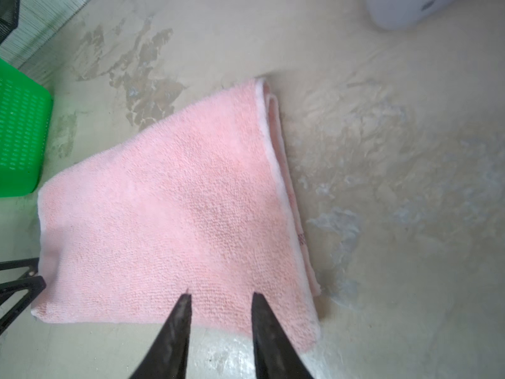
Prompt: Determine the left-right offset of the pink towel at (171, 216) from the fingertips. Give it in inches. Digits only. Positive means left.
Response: +1.7

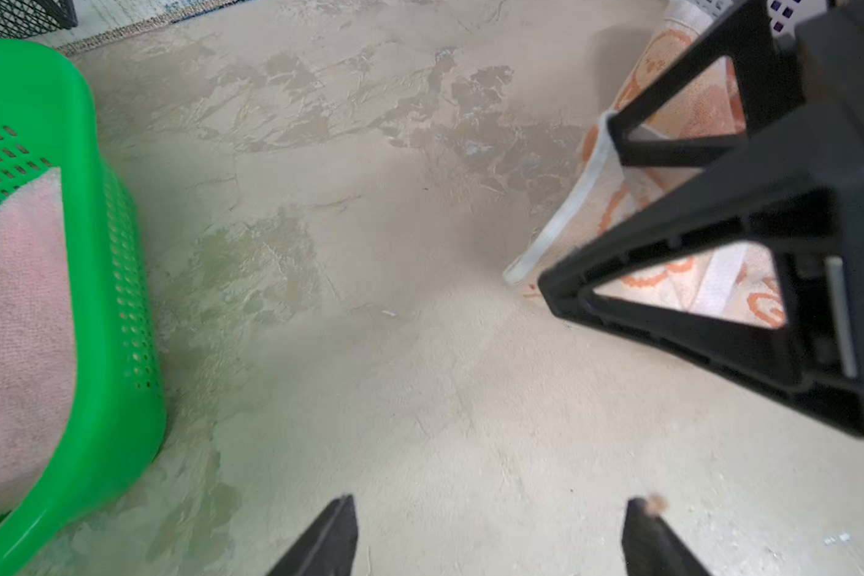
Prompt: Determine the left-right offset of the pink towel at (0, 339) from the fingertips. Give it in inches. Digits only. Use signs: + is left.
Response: +10.3

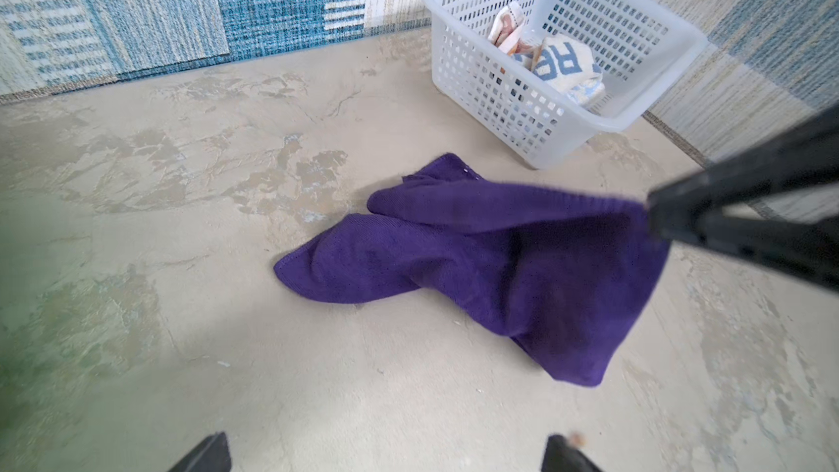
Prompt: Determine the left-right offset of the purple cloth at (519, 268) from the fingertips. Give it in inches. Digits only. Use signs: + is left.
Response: -4.6

